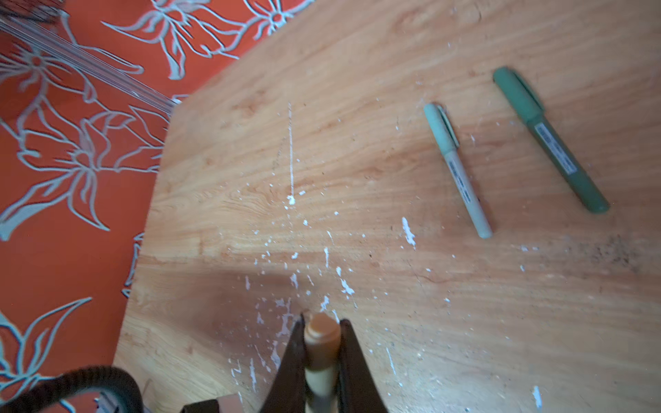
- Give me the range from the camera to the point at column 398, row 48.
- 30 centimetres
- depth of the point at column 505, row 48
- 23 centimetres
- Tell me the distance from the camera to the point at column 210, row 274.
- 42 centimetres
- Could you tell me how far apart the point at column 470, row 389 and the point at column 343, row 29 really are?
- 45 centimetres
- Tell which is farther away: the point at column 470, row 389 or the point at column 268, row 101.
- the point at column 268, row 101
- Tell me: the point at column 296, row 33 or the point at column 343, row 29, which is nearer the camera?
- the point at column 343, row 29
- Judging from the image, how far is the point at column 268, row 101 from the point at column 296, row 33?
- 13 centimetres
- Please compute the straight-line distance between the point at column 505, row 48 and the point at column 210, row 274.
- 51 centimetres
